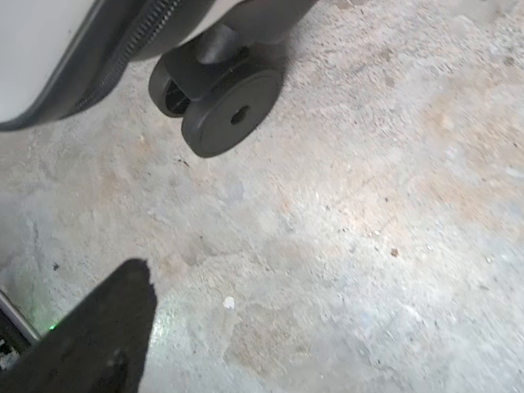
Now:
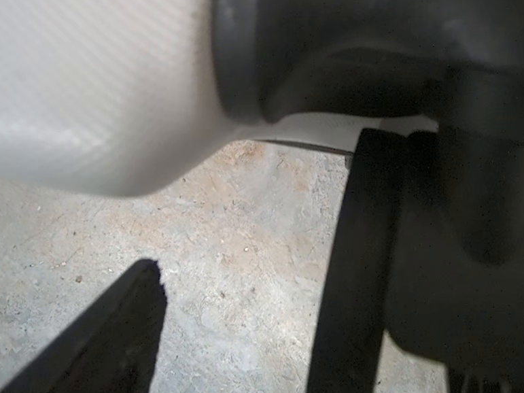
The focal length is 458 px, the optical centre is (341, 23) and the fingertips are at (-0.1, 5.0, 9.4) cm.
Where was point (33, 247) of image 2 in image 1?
[345, 211]
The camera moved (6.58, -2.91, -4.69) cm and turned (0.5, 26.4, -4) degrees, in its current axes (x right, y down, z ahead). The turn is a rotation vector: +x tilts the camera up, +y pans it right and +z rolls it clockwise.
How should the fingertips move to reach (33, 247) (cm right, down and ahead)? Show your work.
In image 1: (345, 211)
Lens distortion: small
With the camera's turn undone = (345, 211) rotated by (-0.5, -26.4, 4) degrees = (102, 230)
Shift in x = 102 - 33 = 69 px
Pixels from centre = 102 - 341 = -239 px
Depth = (focal length · move right - pixels from centre · move ahead) / shift = (458 · 6.58 - (-239) · (-4.69)) / 69 = (3013.64 - 1120.91) / 69 = 1892.73 / 69 = 27.4 cm
Right of the camera ≈ -18.3 cm
Down from the camera ≈ 12.4 cm
Offset = (right, down, depth) - fingertips = (-18.3, 12.4, 27.4) - (-0.1, 5.0, 9.4) = (-18.2, 7.4, 18.0) cm
If I closed now, would that point be between the fingertips? no
